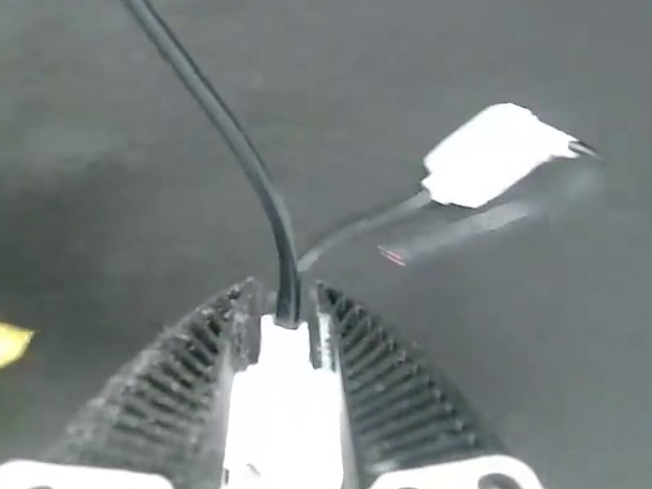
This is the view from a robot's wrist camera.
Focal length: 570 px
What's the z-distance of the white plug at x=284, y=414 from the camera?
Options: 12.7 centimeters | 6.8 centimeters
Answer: 12.7 centimeters
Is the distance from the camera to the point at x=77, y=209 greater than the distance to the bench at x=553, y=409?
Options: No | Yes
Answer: No
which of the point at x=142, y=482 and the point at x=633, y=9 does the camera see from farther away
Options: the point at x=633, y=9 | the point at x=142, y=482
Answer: the point at x=633, y=9
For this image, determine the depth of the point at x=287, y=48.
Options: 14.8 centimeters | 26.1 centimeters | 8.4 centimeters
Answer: 26.1 centimeters
